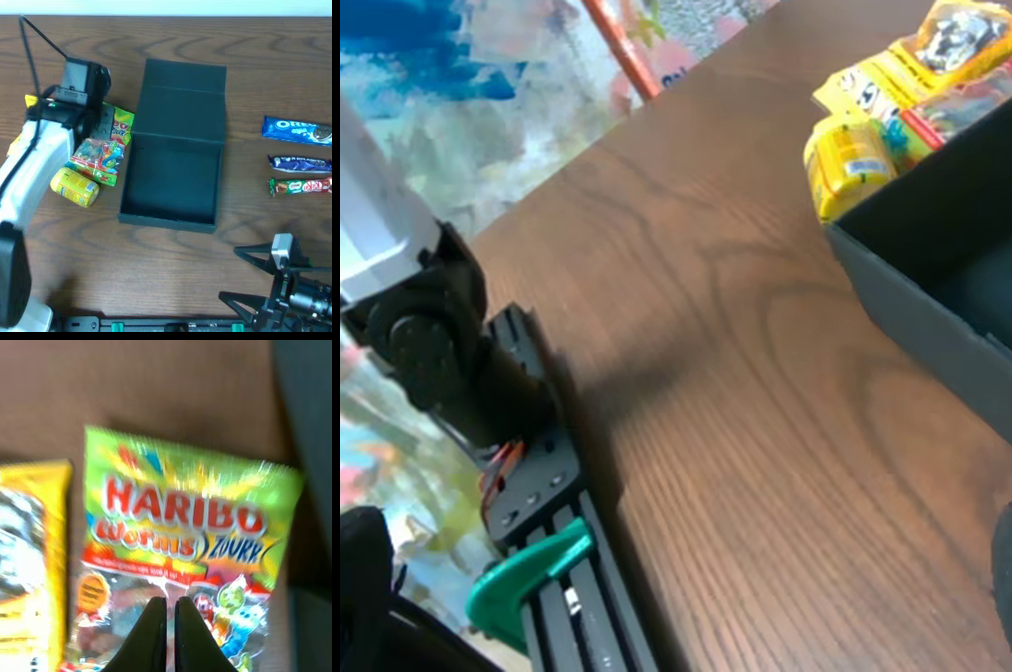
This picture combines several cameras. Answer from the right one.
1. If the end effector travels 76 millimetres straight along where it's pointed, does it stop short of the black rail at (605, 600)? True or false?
True
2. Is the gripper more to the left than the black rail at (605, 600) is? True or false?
False
